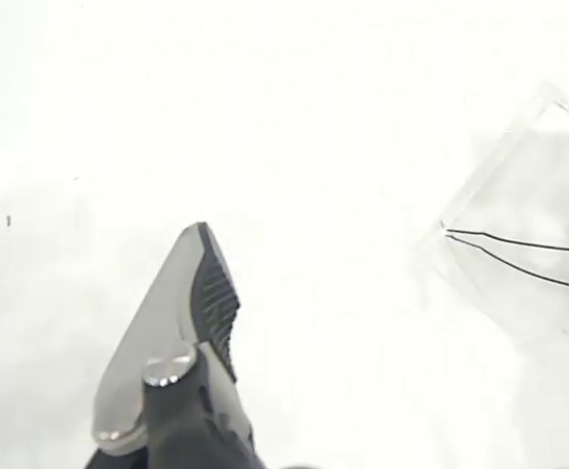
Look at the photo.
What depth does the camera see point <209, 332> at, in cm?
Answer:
10.4 centimeters
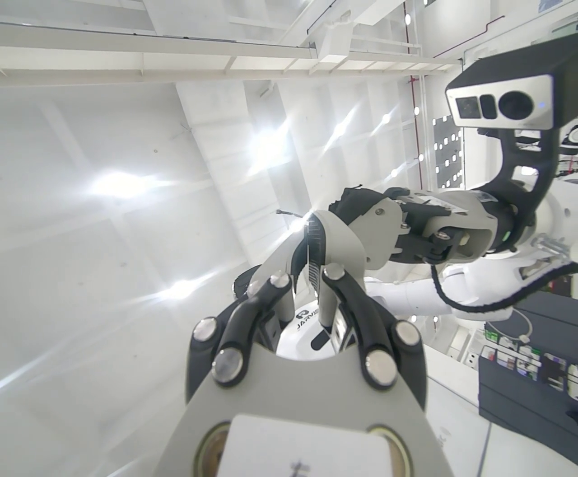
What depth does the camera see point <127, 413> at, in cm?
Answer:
222.8 centimeters
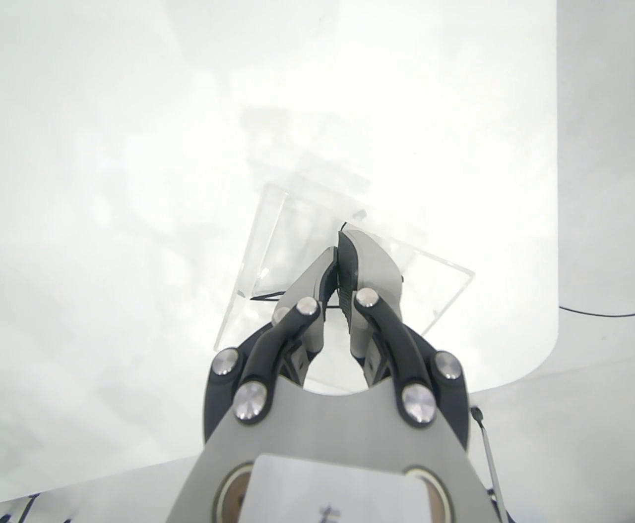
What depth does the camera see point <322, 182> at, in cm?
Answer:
12.0 centimeters
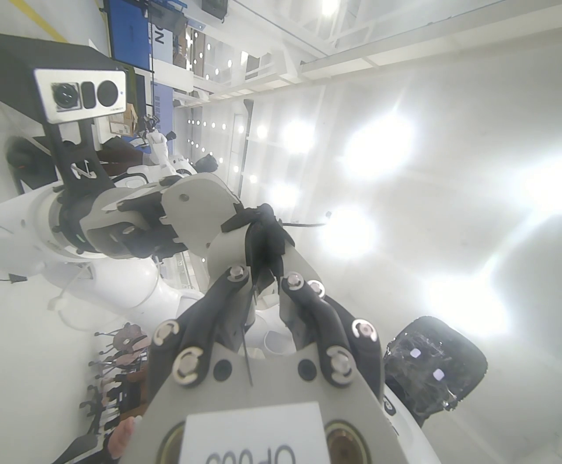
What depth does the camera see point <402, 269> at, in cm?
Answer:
385.6 centimeters
